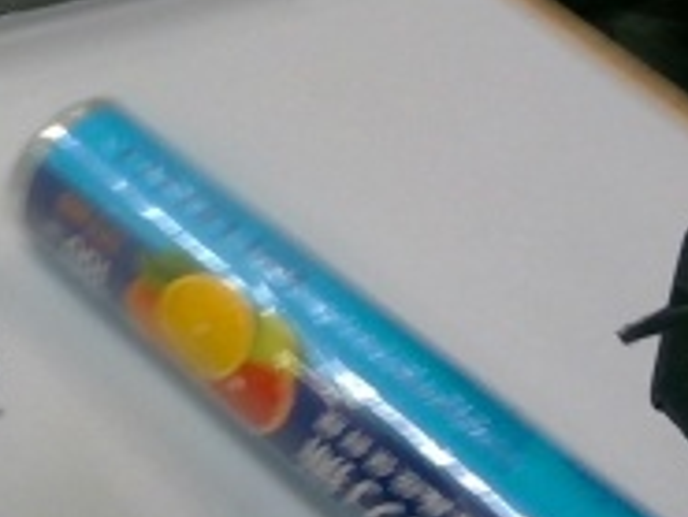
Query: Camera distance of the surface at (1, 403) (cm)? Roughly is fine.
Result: 25 centimetres
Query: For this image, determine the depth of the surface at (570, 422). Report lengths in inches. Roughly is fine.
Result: 13 inches
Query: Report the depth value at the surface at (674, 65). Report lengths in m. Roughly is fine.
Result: 1.94 metres
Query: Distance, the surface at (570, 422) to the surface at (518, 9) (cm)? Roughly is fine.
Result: 32 centimetres
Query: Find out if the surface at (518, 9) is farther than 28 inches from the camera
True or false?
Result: False
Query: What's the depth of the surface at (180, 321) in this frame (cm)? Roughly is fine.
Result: 25 centimetres
